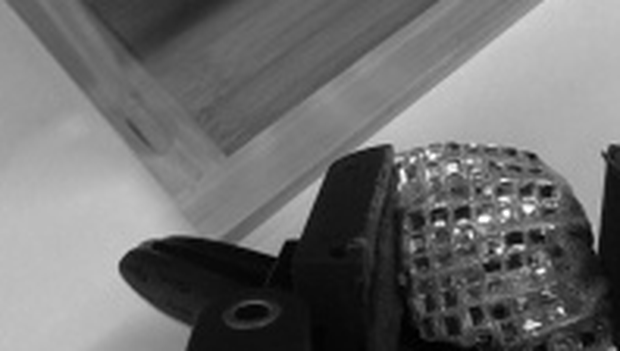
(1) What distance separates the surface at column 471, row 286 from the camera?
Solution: Looks like 0.101 metres.
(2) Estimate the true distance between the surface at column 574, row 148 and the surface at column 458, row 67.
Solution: Close to 0.049 metres.
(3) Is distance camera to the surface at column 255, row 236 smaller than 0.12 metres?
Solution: no
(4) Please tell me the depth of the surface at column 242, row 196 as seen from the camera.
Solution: 0.208 metres, roughly.
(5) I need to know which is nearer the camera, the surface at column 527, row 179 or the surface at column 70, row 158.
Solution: The surface at column 527, row 179 is nearer.
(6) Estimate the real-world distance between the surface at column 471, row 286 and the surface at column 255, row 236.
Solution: It comes to 0.118 metres.
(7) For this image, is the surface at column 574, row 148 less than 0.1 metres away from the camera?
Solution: no
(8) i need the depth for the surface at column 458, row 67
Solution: 0.228 metres or so.
